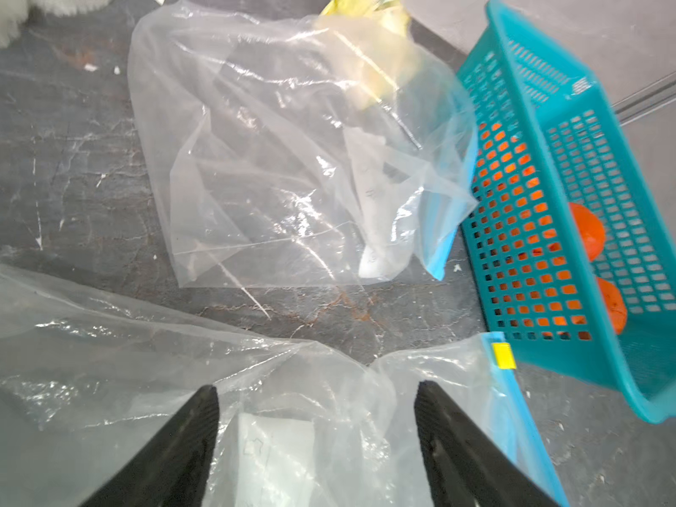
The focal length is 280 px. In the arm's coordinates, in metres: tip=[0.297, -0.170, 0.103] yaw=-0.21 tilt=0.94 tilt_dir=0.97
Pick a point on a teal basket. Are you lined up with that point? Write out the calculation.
Teal basket: pixel (533, 157)
Where the gripper would land, going straight down: (246, 385)
Offset right in the picture ≈ 0.211 m
Offset up in the picture ≈ 0.167 m
Picture right, in the arm's axes = (cos(yaw), sin(yaw)) = (cos(-0.21), sin(-0.21)) = (0.978, -0.208)
Picture up, in the arm's axes = (-sin(yaw), cos(yaw)) = (0.208, 0.978)
Move = offset right × picture right + offset up × picture up = 0.211 × (0.978, -0.208) + 0.167 × (0.208, 0.978) = (0.241, 0.119) m
Target = tip + move = (0.297, -0.170) + (0.241, 0.119) = (0.538, -0.051) m
Distance to move = √(0.241² + 0.119²) = 0.269 m
Lined up (within 0.02 m)? 0.269 ≥ 0.02, so no
